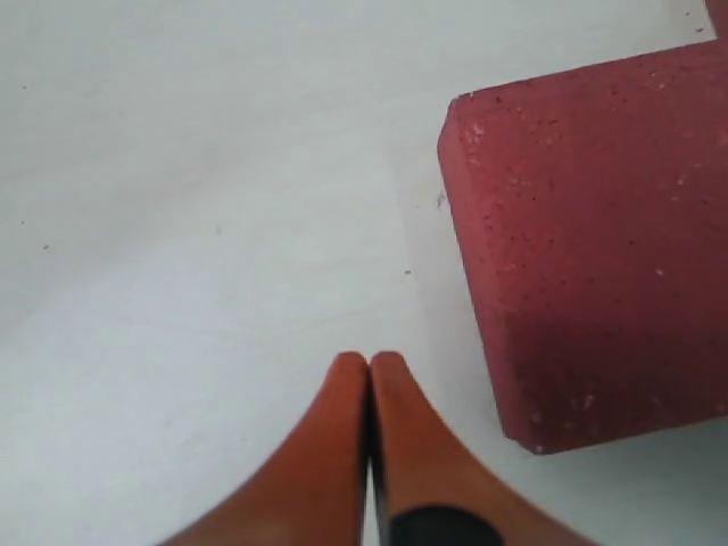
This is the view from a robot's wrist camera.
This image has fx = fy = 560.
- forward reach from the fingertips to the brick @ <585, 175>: 8.0 centimeters.
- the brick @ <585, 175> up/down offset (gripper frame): Up: 2.9 centimeters.
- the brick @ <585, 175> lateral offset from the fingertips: Right: 7.1 centimeters.
